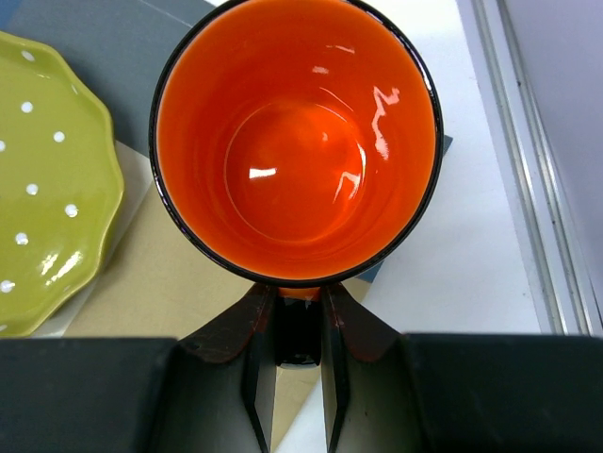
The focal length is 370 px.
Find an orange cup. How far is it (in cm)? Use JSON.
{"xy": [296, 117], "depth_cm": 16.8}
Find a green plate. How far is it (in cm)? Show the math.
Pixel: (61, 179)
Edge pixels: (62, 58), (62, 303)
Size in pixels = 303 - 58 = 245 px
Real size: about 14.6 cm
Depth = focal length * real size / size in pixels = 370 * 14.6 / 245 = 22.0 cm
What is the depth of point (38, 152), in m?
0.232
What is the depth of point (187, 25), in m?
0.245
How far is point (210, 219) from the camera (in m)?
0.129
